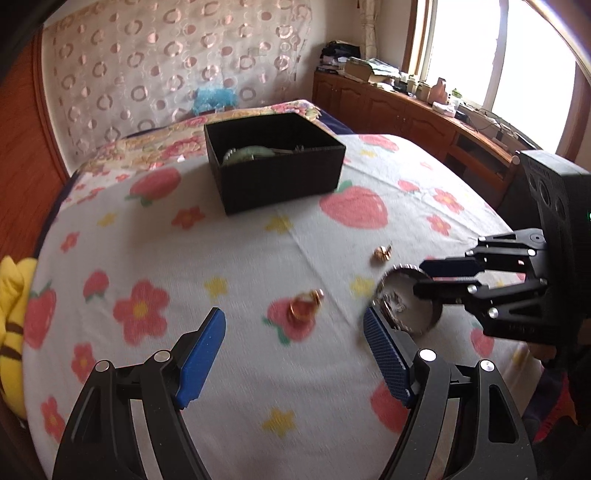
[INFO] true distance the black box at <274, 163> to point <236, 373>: 16.5 cm.
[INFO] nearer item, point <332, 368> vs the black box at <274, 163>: Point <332, 368>.
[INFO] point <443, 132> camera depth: 95.6 cm.
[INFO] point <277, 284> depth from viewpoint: 16.7 cm.
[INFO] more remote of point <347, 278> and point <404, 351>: Point <347, 278>.
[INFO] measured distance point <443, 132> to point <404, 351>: 138.8 cm.
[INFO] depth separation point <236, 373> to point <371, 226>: 9.1 cm.
